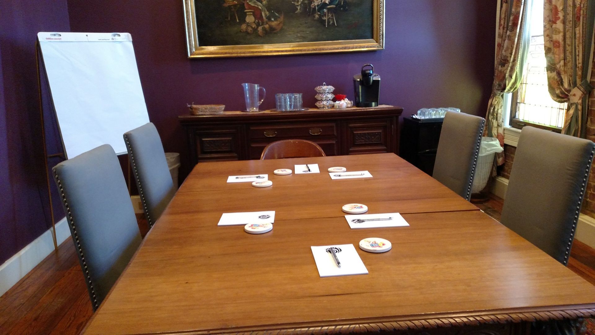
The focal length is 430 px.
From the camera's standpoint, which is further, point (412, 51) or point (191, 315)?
point (412, 51)

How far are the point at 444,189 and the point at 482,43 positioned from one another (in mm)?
2809

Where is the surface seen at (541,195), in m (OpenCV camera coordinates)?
(0.81, 0.09, 1.41)

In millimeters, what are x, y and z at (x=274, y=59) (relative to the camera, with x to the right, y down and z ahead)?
(-215, -990, 3924)

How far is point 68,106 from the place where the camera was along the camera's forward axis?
2.97 meters

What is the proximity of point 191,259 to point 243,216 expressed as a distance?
1.17 ft

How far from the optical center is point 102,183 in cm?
144

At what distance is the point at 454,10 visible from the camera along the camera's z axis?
12.9 ft

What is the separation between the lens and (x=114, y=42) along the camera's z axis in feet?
11.0

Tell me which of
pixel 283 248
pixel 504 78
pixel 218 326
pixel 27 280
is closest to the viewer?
pixel 218 326

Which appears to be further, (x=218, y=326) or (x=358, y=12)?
(x=358, y=12)

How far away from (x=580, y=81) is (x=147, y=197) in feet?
9.10

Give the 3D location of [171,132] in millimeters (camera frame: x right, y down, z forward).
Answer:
(-1186, -325, 4008)

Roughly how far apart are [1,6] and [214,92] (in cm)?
169

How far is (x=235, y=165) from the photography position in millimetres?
2375

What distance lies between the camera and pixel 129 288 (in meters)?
1.02

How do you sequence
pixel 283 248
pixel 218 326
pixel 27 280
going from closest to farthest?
pixel 218 326
pixel 283 248
pixel 27 280

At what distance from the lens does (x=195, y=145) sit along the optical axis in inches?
139

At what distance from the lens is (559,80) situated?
117 inches

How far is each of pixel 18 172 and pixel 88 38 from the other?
3.54ft

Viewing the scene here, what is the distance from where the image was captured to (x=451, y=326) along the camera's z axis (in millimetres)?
857

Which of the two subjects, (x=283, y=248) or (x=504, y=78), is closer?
(x=283, y=248)

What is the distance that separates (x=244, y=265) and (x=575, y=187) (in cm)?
101
